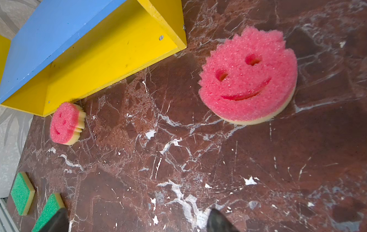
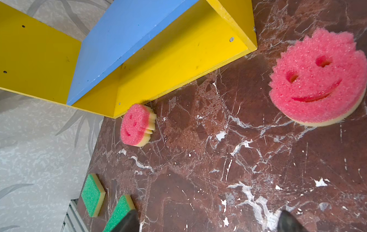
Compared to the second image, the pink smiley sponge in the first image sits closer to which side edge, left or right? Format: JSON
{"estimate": "left"}
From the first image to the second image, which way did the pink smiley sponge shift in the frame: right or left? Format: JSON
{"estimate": "right"}
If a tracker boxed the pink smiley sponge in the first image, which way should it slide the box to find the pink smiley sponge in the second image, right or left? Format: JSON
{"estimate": "right"}
